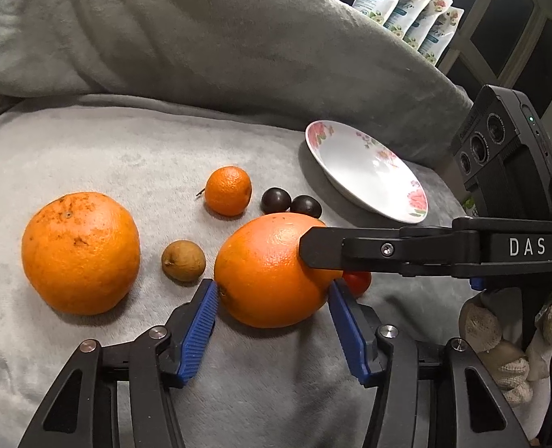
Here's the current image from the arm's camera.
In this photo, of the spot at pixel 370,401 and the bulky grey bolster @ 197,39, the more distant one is the bulky grey bolster @ 197,39.
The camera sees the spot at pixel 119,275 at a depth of 0.100 meters.
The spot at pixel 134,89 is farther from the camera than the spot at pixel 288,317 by 0.110 meters.
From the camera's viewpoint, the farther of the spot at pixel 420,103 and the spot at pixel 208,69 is the spot at pixel 420,103.
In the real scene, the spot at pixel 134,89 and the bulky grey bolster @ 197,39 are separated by 0.097 meters, point to point.
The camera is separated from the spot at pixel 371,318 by 0.086 meters.
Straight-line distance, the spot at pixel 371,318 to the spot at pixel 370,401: 0.094 meters.
